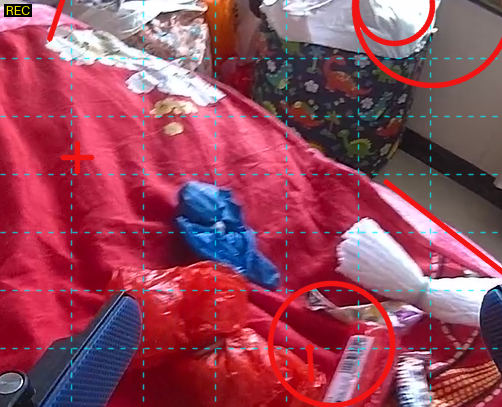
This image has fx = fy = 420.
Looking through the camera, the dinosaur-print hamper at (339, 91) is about 44 inches away.
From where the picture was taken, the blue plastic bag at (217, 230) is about 11 inches away.
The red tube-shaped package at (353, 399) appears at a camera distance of 7 inches.
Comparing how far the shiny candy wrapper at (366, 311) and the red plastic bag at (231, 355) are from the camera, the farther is the shiny candy wrapper.
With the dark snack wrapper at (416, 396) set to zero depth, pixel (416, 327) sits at 3 inches.
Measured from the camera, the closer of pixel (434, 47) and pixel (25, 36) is pixel (25, 36).
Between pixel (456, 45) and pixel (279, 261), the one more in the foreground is pixel (279, 261).
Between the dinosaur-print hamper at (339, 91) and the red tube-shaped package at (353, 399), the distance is 40 inches.
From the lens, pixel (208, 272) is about 8 inches away.
